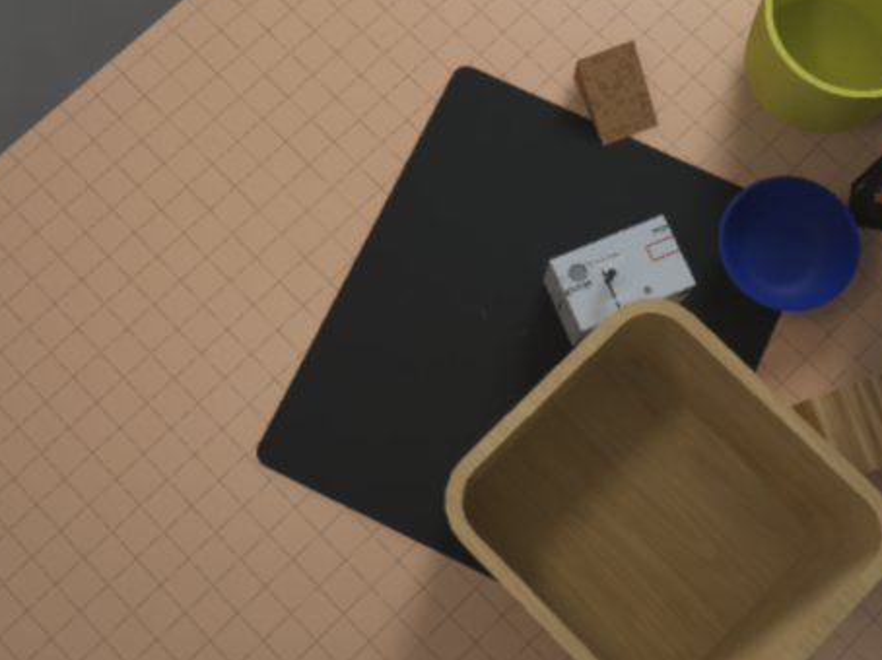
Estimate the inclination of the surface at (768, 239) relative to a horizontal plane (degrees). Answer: ~0°
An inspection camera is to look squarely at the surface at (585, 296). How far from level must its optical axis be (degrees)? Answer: ~90°
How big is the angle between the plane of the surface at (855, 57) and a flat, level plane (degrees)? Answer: ~0°
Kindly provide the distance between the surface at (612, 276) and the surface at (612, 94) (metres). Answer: ~0.156 metres
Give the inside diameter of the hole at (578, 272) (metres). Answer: ~0.013 metres
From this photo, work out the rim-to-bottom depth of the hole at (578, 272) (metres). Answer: ~0.006 metres
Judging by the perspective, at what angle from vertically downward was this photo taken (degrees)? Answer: ~13°
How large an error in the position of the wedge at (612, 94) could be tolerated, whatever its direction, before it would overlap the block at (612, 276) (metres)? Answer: ~0.074 metres
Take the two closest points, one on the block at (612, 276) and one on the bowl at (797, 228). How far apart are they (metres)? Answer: ~0.029 metres
